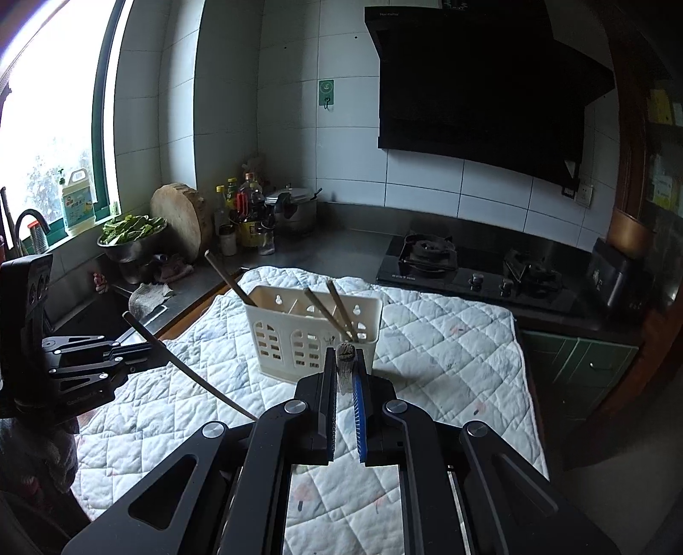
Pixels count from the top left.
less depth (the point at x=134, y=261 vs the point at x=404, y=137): the point at x=134, y=261
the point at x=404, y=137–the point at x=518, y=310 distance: 0.748 m
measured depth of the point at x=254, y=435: 0.063 m
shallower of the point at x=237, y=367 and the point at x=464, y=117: the point at x=237, y=367
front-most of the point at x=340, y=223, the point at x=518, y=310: the point at x=518, y=310
